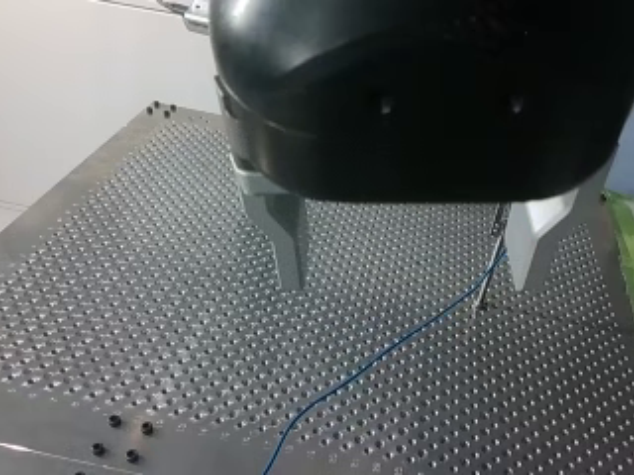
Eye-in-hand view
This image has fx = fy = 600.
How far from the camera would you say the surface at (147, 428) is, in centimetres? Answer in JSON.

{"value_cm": 54.7}

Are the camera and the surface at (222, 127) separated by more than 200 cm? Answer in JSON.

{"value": false}

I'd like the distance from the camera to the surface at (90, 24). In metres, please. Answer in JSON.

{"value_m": 1.559}

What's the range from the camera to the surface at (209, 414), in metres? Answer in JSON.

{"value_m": 0.565}

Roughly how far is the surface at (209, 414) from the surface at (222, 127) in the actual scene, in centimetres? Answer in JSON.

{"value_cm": 62.2}

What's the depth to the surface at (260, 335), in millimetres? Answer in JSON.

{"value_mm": 657}

